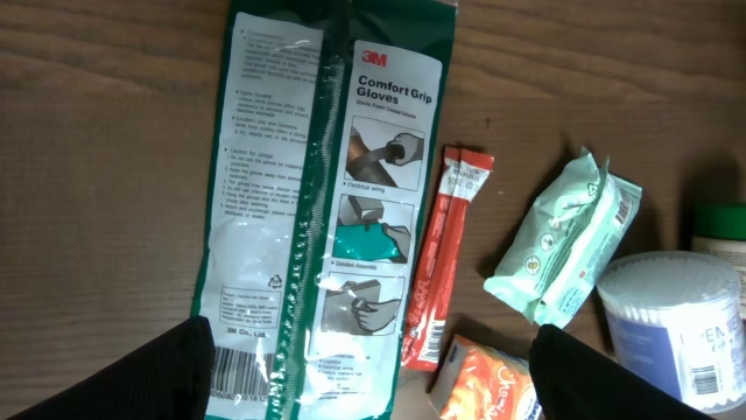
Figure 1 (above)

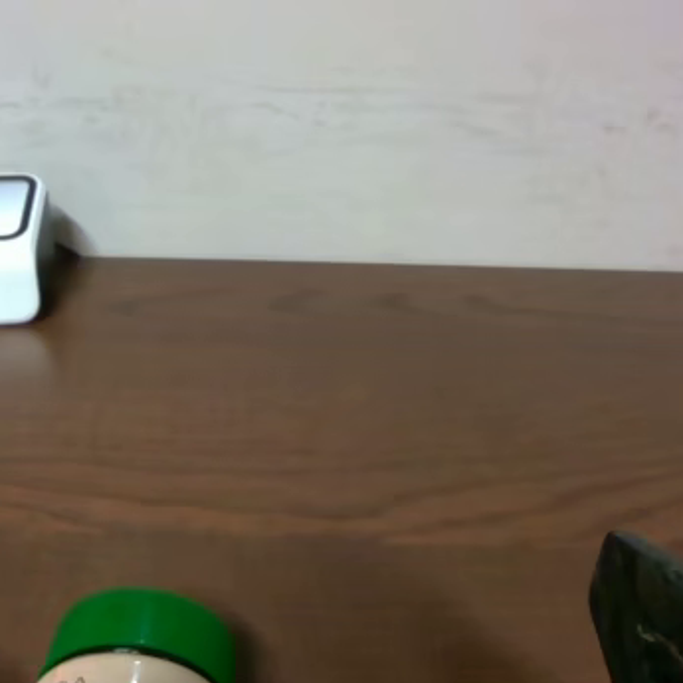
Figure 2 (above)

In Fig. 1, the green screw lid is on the right.
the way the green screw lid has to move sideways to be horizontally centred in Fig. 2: right.
